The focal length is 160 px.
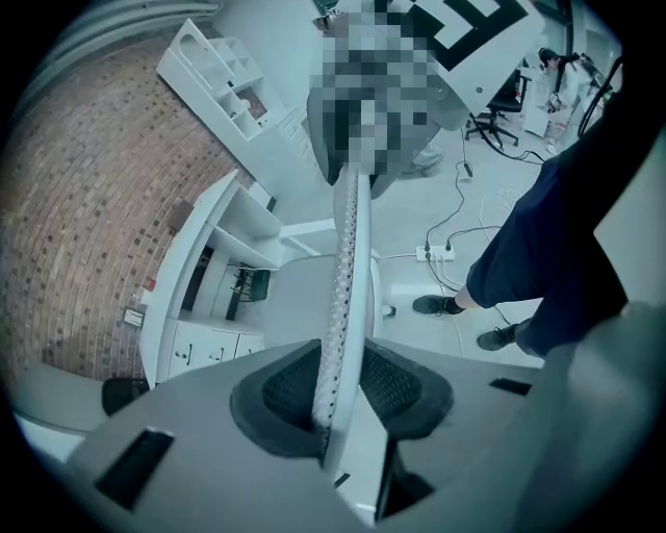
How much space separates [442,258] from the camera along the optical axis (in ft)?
2.563

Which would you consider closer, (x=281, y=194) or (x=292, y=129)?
(x=292, y=129)

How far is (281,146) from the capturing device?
1091 mm

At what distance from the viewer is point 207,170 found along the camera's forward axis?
1006 mm

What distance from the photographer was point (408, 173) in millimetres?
1160

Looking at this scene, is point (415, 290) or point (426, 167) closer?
point (415, 290)

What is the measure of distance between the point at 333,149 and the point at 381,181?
0.053 meters

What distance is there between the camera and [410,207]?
1.017 m

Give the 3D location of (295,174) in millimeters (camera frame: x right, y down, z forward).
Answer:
(-390, -876, 1376)

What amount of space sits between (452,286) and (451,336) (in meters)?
0.260

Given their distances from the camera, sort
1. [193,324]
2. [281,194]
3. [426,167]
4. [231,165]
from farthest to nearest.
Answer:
[281,194], [231,165], [426,167], [193,324]

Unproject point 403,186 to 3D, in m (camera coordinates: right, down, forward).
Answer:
(0.541, -0.620, 1.119)

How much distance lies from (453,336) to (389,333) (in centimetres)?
32.6

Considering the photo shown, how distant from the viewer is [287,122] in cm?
102.8

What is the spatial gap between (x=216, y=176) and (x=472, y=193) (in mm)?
2094

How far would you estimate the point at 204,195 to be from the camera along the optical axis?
852 millimetres

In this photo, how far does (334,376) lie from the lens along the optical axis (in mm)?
75

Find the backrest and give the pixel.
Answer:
(348, 260)
